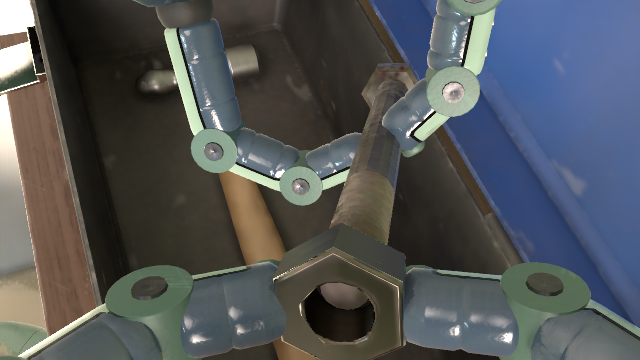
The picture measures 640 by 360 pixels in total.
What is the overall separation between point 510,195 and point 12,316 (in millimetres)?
1120

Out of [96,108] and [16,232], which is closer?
[96,108]

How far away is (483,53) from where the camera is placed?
120 mm

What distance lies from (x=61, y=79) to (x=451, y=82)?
1.013 feet

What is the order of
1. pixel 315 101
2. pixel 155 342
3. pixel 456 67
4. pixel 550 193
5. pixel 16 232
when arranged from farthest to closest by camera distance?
pixel 16 232 → pixel 315 101 → pixel 550 193 → pixel 456 67 → pixel 155 342

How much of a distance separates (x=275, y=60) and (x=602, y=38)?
28.6 centimetres

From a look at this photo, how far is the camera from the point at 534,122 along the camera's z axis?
0.348 m

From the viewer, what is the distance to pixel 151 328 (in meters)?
0.071

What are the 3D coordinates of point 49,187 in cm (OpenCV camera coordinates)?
(-20.2, 0.6, 42.4)

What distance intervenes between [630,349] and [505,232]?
0.260 meters

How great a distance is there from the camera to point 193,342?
0.073 metres

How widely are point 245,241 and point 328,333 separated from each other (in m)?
0.325

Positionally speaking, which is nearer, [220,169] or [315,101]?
[220,169]

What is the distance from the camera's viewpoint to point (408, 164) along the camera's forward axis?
1.243 ft

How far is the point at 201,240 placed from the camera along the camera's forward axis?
1.362 ft

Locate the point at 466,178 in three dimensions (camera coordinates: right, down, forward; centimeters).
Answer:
(12.4, -0.1, 48.3)

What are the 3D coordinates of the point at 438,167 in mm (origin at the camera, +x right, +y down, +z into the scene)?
(72, -8, 346)

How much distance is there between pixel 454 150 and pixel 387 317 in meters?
0.439

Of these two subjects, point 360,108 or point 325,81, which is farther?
point 325,81

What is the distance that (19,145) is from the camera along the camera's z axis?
438 millimetres

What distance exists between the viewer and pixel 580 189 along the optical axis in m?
0.326

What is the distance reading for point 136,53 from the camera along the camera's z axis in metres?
0.496

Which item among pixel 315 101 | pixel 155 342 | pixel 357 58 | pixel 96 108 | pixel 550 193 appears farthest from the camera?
pixel 315 101
